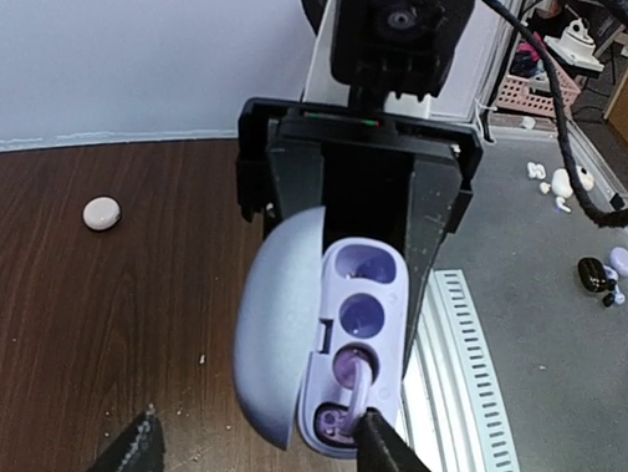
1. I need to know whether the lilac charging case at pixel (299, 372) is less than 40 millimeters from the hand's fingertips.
Yes
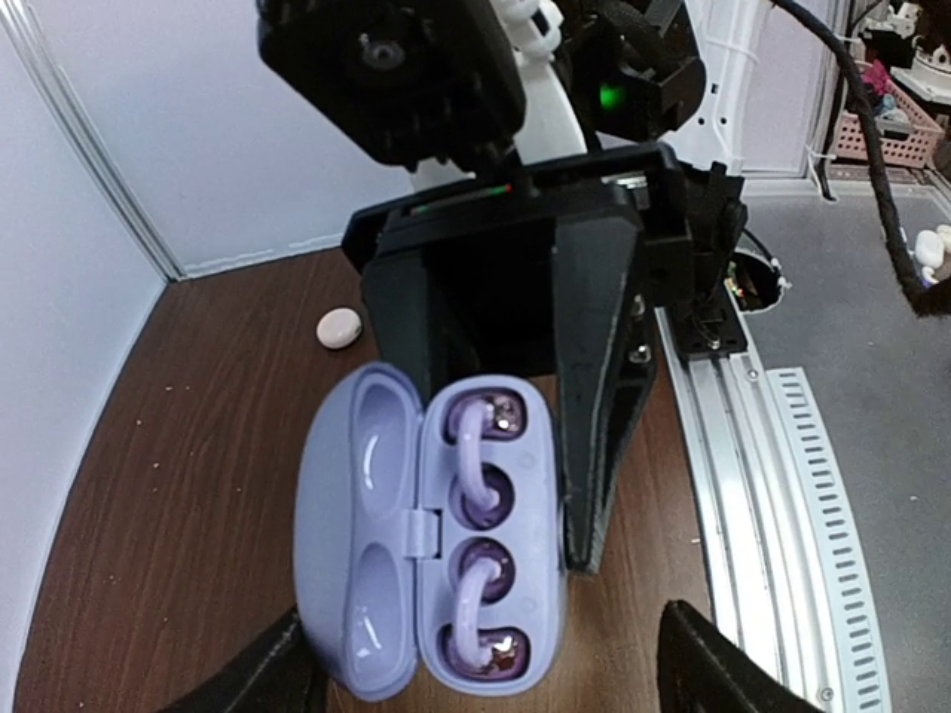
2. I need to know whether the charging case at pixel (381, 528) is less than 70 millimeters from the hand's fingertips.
Yes
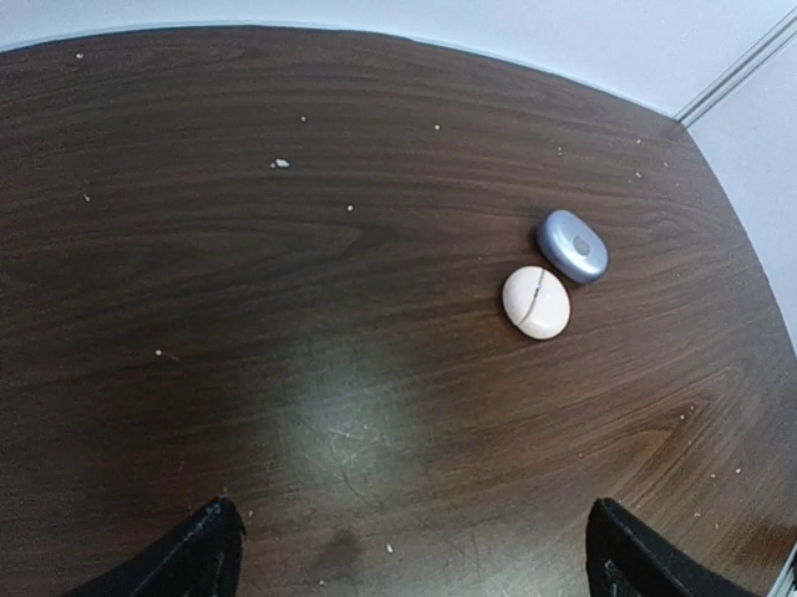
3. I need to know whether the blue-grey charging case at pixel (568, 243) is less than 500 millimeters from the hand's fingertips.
Yes
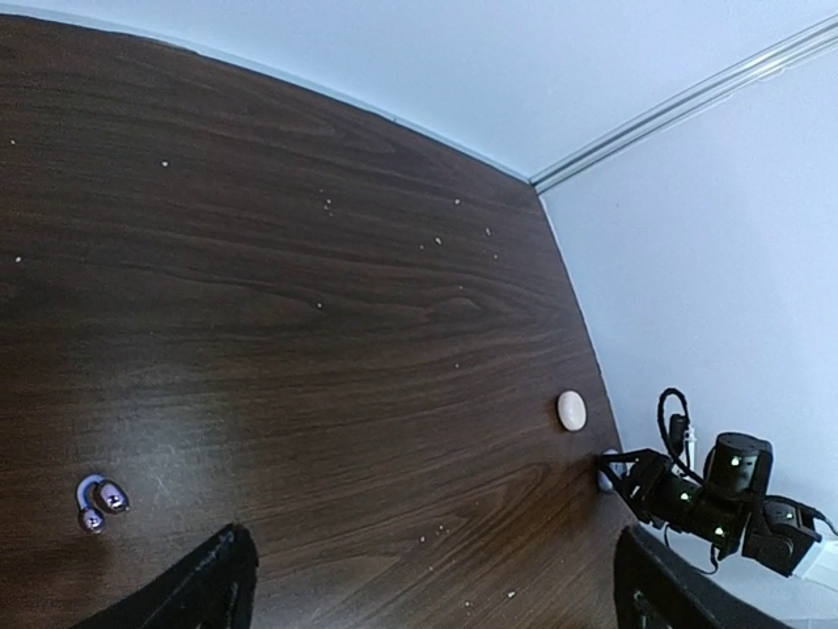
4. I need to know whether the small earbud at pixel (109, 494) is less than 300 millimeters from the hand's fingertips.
Yes
